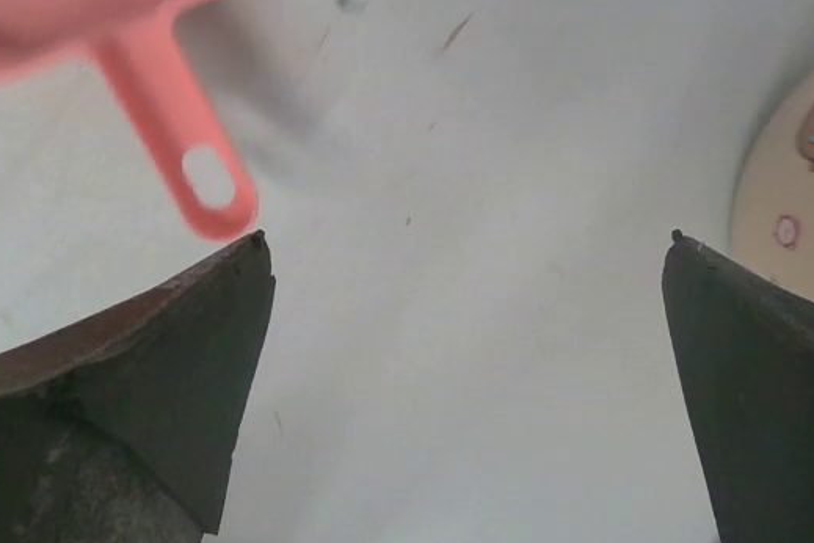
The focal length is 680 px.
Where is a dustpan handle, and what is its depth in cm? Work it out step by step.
Position in the image: (181, 143)
Endpoints: (145, 148), (215, 116)
Size in the image = √((215 - 145)² + (148 - 116)²) = 77 px
Actual size ≈ 2.5 cm
Depth = focal length · actual size / size in the image = 680 · 2.5 / 77 = 22.1 cm
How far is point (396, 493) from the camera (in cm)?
33.7
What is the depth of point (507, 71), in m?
0.302
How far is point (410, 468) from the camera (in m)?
0.335
